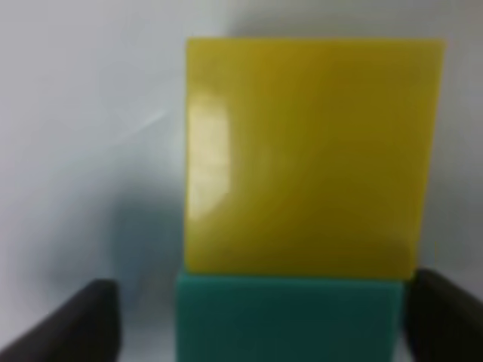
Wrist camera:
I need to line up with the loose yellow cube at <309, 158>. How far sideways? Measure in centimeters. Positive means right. 1.0
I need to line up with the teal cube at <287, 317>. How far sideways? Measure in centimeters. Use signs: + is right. 0.6
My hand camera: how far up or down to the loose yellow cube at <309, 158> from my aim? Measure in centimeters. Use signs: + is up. 4.3
